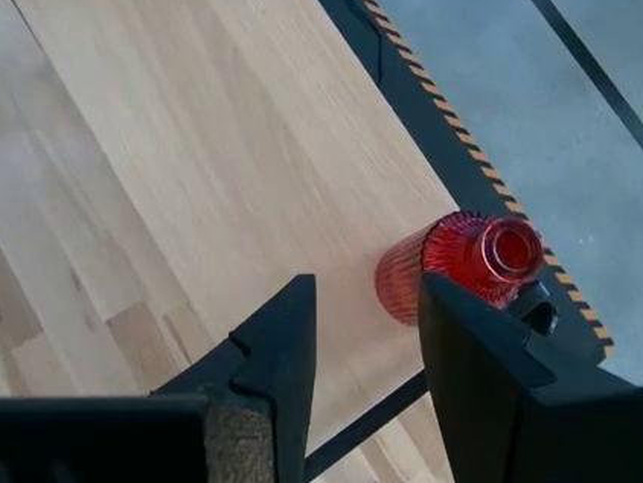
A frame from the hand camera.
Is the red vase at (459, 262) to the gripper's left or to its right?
Right

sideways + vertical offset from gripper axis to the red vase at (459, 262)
Right 5.6 cm, down 5.4 cm

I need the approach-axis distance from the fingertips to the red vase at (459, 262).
Around 12.2 cm

